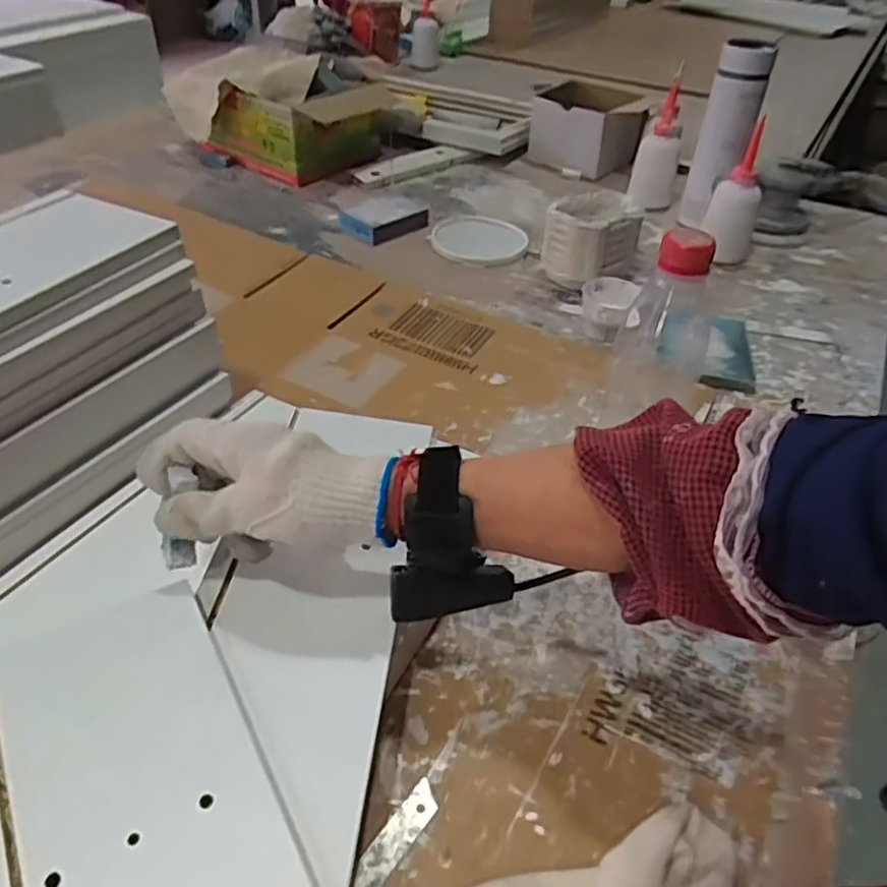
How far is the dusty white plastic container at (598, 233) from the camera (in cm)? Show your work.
Opposite edges: (543, 239), (638, 239)
True size: about 11.7 cm
Size in the image = 638 - 543 = 95 px
Focal length: about 690 px
Depth = focal length * true size / size in the image = 690 * 11.7 / 95 = 85.0 cm
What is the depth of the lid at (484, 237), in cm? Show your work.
Opposite edges: (430, 232), (527, 248)
True size: about 12.8 cm
Size in the image = sqrt((527 - 430)^2 + (248 - 232)^2) = 98 px
Depth = focal length * true size / size in the image = 690 * 12.8 / 98 = 90.1 cm
